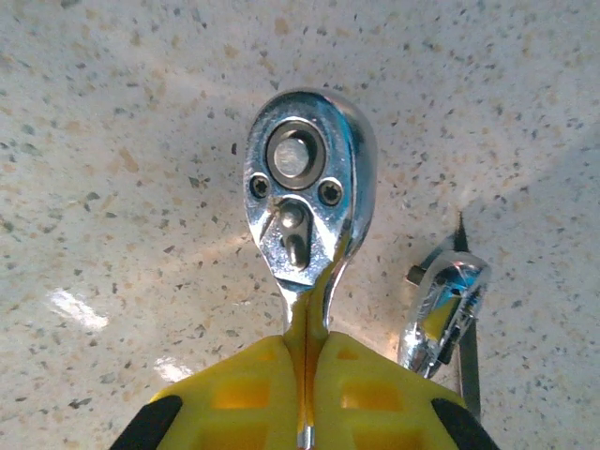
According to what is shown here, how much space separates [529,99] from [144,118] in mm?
130

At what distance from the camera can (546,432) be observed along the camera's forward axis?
0.151 m

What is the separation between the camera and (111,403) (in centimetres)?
11.6

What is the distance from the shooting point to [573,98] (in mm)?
132

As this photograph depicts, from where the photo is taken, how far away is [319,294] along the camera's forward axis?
0.275 feet

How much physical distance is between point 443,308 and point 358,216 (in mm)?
52

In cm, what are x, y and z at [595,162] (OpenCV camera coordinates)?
(11.3, -2.4, 13.7)

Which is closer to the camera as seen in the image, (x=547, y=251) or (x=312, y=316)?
(x=312, y=316)

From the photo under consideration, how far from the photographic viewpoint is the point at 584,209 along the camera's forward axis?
0.139 meters

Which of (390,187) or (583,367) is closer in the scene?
(390,187)

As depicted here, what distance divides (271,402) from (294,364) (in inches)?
0.56

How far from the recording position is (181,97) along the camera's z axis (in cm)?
10.7

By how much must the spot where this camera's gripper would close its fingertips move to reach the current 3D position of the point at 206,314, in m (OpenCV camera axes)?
(-0.031, -0.005, 0.025)

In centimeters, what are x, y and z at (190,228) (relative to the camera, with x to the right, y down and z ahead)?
(-3.4, 0.1, 11.3)

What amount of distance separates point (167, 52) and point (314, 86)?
0.146 ft

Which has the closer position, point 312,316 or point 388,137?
point 312,316

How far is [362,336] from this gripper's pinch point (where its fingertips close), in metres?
0.042

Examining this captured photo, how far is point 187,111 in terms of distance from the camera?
108mm

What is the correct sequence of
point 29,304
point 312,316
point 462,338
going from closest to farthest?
point 312,316
point 29,304
point 462,338

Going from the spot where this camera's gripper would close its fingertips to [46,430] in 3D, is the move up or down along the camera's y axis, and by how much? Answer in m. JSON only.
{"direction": "down", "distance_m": 0.030}

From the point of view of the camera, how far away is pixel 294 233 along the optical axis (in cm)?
8.2

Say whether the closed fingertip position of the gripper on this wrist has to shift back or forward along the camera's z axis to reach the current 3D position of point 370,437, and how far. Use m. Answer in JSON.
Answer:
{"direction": "back", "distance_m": 0.035}

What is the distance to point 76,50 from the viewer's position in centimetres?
10.1

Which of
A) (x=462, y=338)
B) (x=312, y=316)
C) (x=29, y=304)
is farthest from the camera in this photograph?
(x=462, y=338)

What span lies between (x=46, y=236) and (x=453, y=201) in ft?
0.429

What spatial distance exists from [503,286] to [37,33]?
0.171 metres

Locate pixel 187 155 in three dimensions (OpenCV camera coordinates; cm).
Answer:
(-3.4, -2.1, 11.0)
